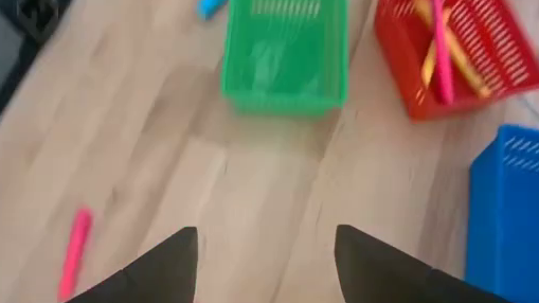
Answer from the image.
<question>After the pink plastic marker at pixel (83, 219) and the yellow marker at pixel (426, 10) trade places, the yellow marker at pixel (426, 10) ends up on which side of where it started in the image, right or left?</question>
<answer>left</answer>
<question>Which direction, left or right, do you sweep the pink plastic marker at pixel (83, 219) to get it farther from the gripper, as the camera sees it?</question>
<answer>left</answer>
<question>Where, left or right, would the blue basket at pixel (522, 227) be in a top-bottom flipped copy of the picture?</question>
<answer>right</answer>
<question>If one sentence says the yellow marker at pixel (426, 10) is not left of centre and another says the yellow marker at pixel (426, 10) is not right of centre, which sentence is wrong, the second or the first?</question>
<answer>the second</answer>
